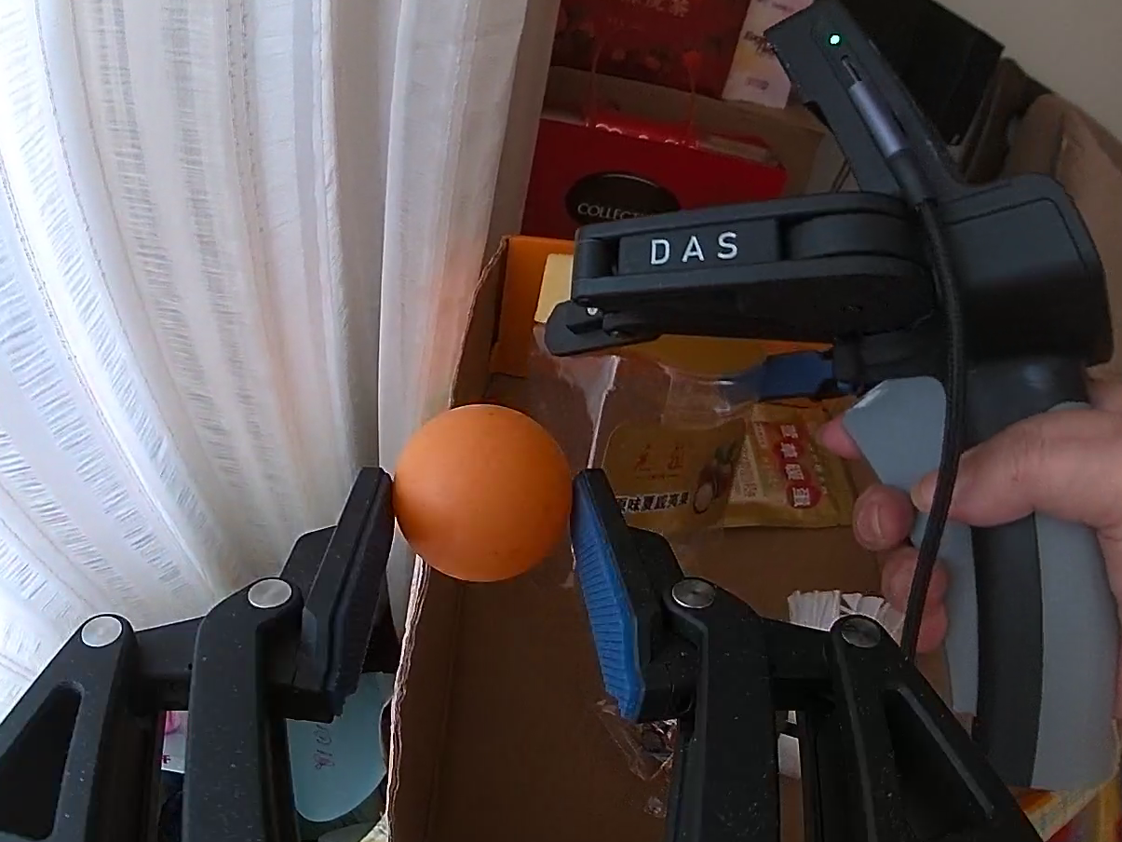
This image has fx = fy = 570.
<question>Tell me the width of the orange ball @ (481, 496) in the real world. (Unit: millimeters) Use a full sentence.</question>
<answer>From the image, the width of the orange ball @ (481, 496) is estimated at 36mm.</answer>
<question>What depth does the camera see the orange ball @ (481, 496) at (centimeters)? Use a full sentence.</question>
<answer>The orange ball @ (481, 496) appears at a camera distance of 10.7cm.</answer>
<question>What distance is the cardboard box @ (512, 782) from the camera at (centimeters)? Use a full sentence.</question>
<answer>Seen from the camera, the cardboard box @ (512, 782) lies at a depth of 17.3cm.</answer>
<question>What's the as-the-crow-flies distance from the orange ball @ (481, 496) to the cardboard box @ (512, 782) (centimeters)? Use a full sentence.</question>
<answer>A straight line from the orange ball @ (481, 496) to the cardboard box @ (512, 782) would be 15.2cm long.</answer>
